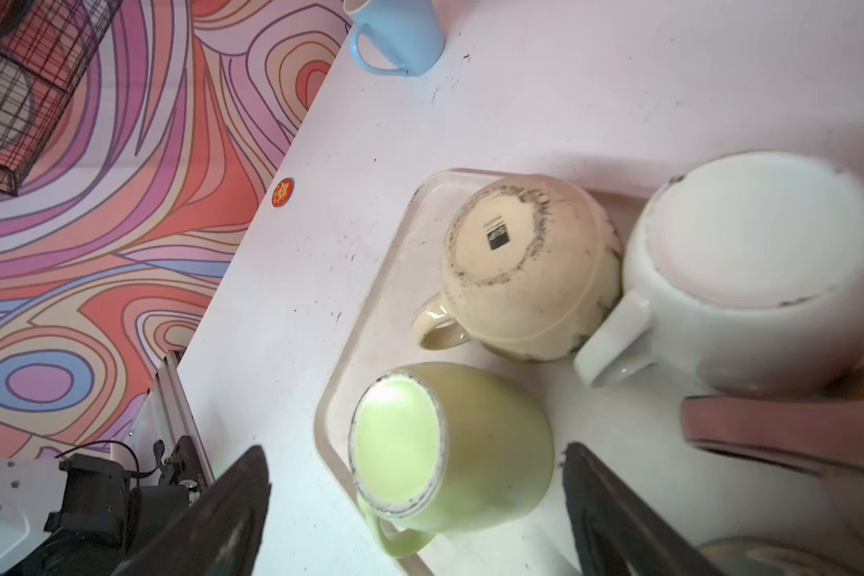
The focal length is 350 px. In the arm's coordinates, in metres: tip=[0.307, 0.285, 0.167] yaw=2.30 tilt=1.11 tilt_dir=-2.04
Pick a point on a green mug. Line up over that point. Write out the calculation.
Green mug: at (449, 445)
Where the gripper would land: (561, 467)
Gap right in the image ≈ -0.016 m
Gap up in the image ≈ 0.008 m
Image right, in the arm's axes = (cos(yaw), sin(yaw)) = (cos(2.30), sin(2.30)) = (-0.666, 0.746)
Image up, in the arm's axes = (-sin(yaw), cos(yaw)) = (-0.746, -0.666)
Move = gap right · image right + gap up · image up = -0.016 · (-0.666, 0.746) + 0.008 · (-0.746, -0.666) = (0.005, -0.017) m
New position = tip + move = (0.307, 0.285) + (0.005, -0.017) = (0.312, 0.268) m
Distance to move = √(0.005² + (-0.017)²) = 0.018 m
Lined up before moving (within 0.02 m)? 0.018 < 0.02, so yes
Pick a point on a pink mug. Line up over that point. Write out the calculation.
Pink mug: at (792, 440)
Where the gripper would land: (561, 467)
Gap right in the image ≈ 0.089 m
Gap up in the image ≈ 0.005 m
Image right, in the arm's axes = (cos(yaw), sin(yaw)) = (cos(2.30), sin(2.30)) = (-0.666, 0.746)
Image up, in the arm's axes = (-sin(yaw), cos(yaw)) = (-0.746, -0.666)
Move = gap right · image right + gap up · image up = 0.089 · (-0.666, 0.746) + 0.005 · (-0.746, -0.666) = (-0.063, 0.063) m
New position = tip + move = (0.307, 0.285) + (-0.063, 0.063) = (0.244, 0.348) m
Distance to move = √((-0.063)² + 0.063²) = 0.089 m
Lined up before moving (within 0.02 m)? 0.089 ≥ 0.02, so no
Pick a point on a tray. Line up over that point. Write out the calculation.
Tray: at (400, 247)
Where the gripper would land: (561, 467)
Gap right in the image ≈ -0.114 m
Gap up in the image ≈ 0.183 m
Image right, in the arm's axes = (cos(yaw), sin(yaw)) = (cos(2.30), sin(2.30)) = (-0.666, 0.746)
Image up, in the arm's axes = (-sin(yaw), cos(yaw)) = (-0.746, -0.666)
Move = gap right · image right + gap up · image up = -0.114 · (-0.666, 0.746) + 0.183 · (-0.746, -0.666) = (-0.061, -0.207) m
New position = tip + move = (0.307, 0.285) + (-0.061, -0.207) = (0.246, 0.078) m
Distance to move = √((-0.061)² + (-0.207)²) = 0.216 m
Lined up before moving (within 0.02 m)? 0.216 ≥ 0.02, so no
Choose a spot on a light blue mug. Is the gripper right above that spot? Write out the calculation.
Light blue mug: at (395, 28)
Where the gripper would land: (561, 467)
Gap right in the image ≈ -0.066 m
Gap up in the image ≈ 0.391 m
Image right, in the arm's axes = (cos(yaw), sin(yaw)) = (cos(2.30), sin(2.30)) = (-0.666, 0.746)
Image up, in the arm's axes = (-sin(yaw), cos(yaw)) = (-0.746, -0.666)
Move = gap right · image right + gap up · image up = -0.066 · (-0.666, 0.746) + 0.391 · (-0.746, -0.666) = (-0.248, -0.310) m
New position = tip + move = (0.307, 0.285) + (-0.248, -0.310) = (0.059, -0.025) m
Distance to move = √((-0.248)² + (-0.310)²) = 0.397 m
Lined up (within 0.02 m)? 0.397 ≥ 0.02, so no
